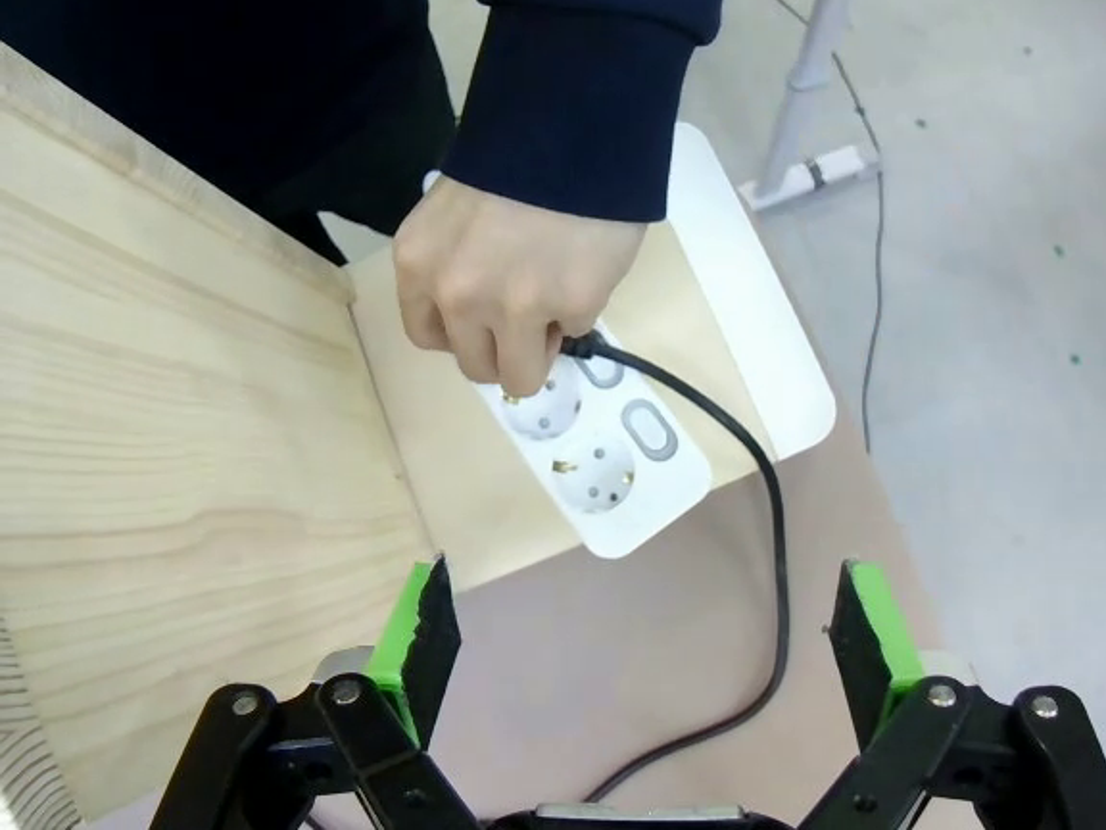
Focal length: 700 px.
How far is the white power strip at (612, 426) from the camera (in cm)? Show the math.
Actual span ~ 6.7 cm
Endpoints: (540, 479), (656, 395)
Apparent span = sqrt((656 - 540)**2 + (479 - 395)**2) = 143 px
Distance from the camera = focal length * actual span / apparent span = 700 * 6.7 / 143 = 32.8 cm
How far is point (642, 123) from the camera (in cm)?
22.9
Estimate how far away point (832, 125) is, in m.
1.407
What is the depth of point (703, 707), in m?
0.389
